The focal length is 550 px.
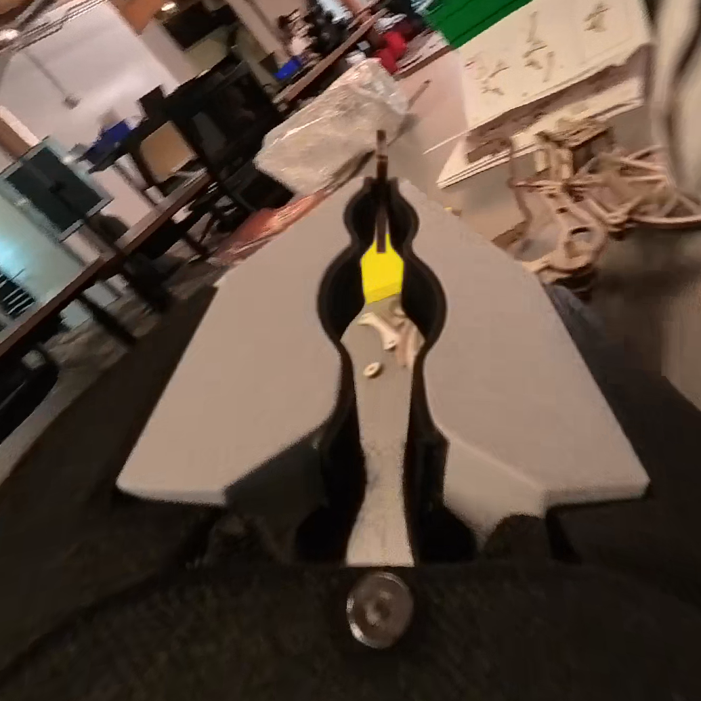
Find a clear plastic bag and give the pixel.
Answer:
(334, 123)

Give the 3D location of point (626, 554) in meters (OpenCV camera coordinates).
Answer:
(0.030, 0.021, 0.062)

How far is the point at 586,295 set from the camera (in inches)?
8.68

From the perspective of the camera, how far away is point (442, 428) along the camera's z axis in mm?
74

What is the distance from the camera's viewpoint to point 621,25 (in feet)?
1.16

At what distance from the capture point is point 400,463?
9.71 inches

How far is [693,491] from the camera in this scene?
67mm

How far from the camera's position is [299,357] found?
0.276 feet

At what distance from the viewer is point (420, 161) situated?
517 millimetres

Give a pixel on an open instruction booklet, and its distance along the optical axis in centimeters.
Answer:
(553,46), 39.6 centimeters

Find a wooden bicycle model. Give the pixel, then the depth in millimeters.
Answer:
[630, 194], 233 millimeters

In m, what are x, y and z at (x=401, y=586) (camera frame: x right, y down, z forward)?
(0.005, 0.022, 0.058)

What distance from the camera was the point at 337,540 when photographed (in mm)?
240
